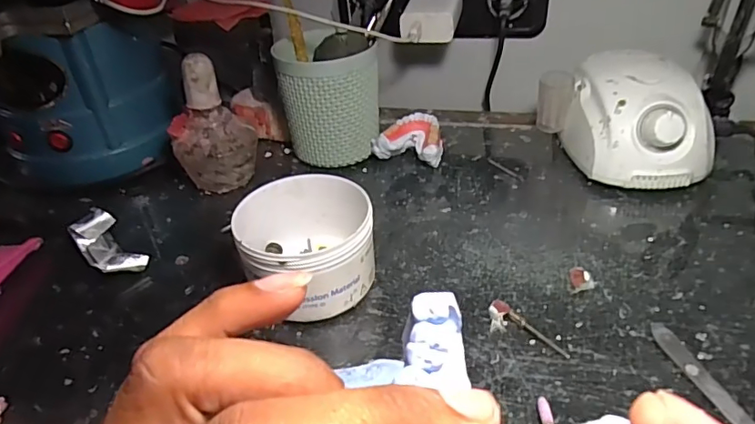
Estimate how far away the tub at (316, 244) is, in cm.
37.3
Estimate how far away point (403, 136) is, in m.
0.498
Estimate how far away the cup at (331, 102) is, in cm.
50.9
